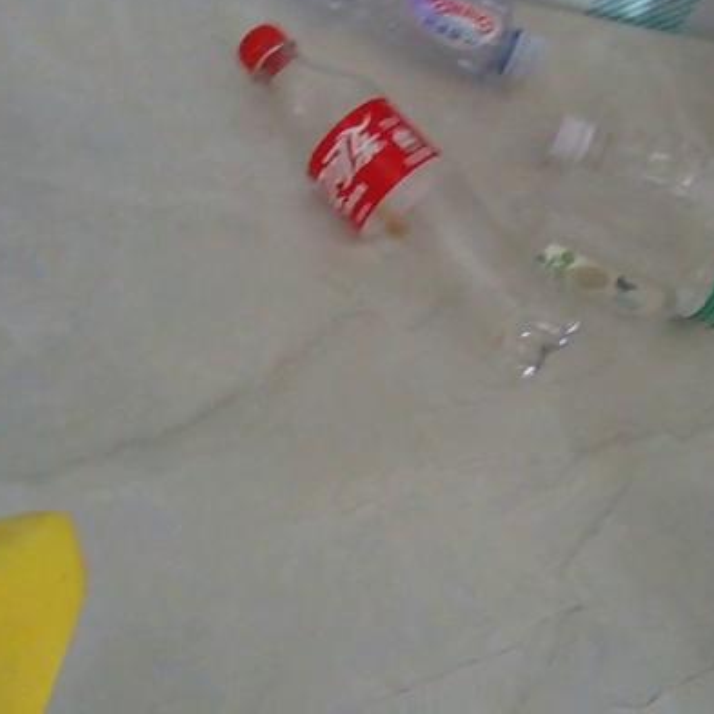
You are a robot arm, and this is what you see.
1. Which direction, right or left, would you tug the white cap located at x=575, y=137 to get it nearer the middle of the image?
left
2. Which side of the image is free of the white cap located at x=575, y=137, right or left?
left
